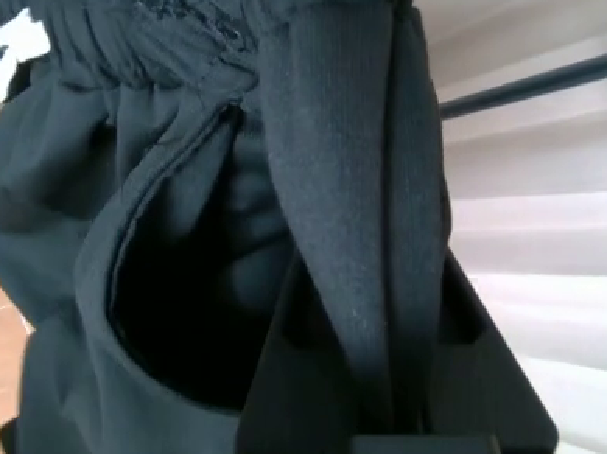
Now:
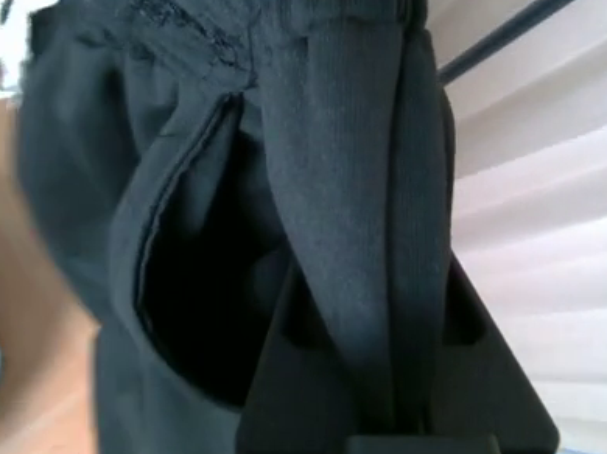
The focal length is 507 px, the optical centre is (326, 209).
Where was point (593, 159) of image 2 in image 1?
[538, 219]
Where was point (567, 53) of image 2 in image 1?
[543, 117]
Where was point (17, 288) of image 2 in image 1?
out of view
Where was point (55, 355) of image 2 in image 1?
out of view
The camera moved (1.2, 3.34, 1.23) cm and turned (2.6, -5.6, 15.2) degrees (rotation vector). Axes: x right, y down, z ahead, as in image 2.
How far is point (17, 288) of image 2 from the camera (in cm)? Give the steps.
Same point in image 1: out of view, so can't triangulate
Estimated depth: about 110.3 cm
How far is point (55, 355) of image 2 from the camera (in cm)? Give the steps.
Same point in image 1: out of view, so can't triangulate
Estimated depth: about 110.5 cm
